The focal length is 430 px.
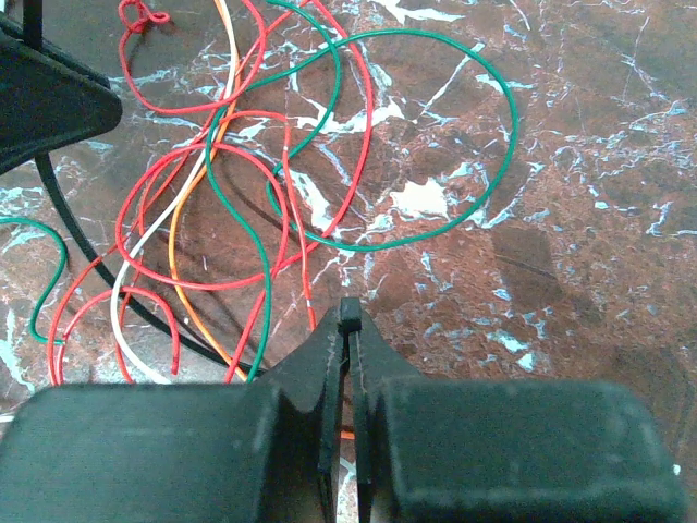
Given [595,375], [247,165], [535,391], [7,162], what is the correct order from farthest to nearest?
1. [247,165]
2. [595,375]
3. [7,162]
4. [535,391]

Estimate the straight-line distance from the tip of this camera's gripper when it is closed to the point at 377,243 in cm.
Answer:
3.3

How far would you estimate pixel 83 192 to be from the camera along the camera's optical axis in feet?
0.587

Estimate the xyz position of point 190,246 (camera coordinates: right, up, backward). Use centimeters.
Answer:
(-6.4, 0.7, -17.0)

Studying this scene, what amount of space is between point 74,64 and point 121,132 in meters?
0.055

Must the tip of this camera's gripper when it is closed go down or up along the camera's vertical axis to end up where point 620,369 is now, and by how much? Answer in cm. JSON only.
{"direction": "down", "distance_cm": 1.8}

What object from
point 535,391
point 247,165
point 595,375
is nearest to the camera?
point 535,391

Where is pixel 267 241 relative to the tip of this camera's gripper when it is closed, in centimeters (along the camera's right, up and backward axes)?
(-2.7, 2.7, -1.8)

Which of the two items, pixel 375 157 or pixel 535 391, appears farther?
pixel 375 157

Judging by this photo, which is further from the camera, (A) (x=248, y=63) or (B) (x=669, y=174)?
(A) (x=248, y=63)

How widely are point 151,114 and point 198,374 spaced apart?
111mm

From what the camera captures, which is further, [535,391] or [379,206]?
[379,206]

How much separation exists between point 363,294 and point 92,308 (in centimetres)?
10.9

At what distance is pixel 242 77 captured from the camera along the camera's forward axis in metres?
0.179

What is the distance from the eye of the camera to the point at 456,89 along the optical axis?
168 mm

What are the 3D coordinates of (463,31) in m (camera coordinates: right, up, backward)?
(0.045, 0.095, -0.171)

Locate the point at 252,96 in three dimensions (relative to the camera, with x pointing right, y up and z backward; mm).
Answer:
(-41, 70, -177)

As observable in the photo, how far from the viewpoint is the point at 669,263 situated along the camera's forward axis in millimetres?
149

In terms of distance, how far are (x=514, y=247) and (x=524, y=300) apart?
0.063 feet

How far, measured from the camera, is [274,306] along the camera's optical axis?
0.162 metres

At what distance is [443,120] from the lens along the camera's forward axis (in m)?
0.166

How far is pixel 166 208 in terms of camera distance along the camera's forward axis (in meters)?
0.174

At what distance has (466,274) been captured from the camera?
0.156 m

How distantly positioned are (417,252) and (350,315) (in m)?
0.042

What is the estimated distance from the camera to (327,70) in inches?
6.90

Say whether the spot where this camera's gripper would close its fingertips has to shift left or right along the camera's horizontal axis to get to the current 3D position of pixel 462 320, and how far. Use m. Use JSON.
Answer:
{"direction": "right", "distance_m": 0.046}

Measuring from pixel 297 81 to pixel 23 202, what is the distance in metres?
0.129
